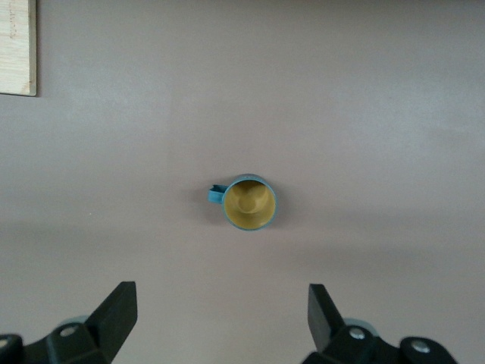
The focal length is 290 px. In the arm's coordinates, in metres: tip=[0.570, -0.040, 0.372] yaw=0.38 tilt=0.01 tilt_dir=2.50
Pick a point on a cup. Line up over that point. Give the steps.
Cup: pixel (250, 202)
Spot straight below the gripper: (237, 193)
Offset right in the picture: about 0.023 m
Offset up in the picture: about -0.017 m
Picture right, in the arm's axes = (cos(yaw), sin(yaw)) = (cos(0.38), sin(0.38)) = (0.929, 0.371)
Picture up, in the arm's axes = (-sin(yaw), cos(yaw)) = (-0.371, 0.929)
Move = offset right * picture right + offset up * picture up = 0.023 * (0.929, 0.371) + (-0.017) * (-0.371, 0.929) = (0.028, -0.007) m
New position = tip + move = (0.570, -0.040) + (0.028, -0.007) = (0.598, -0.047) m
Length of the move = sqrt(0.028^2 + (-0.007)^2) = 0.029 m
Already lined up (within 0.02 m)? 0.029 >= 0.02, so no
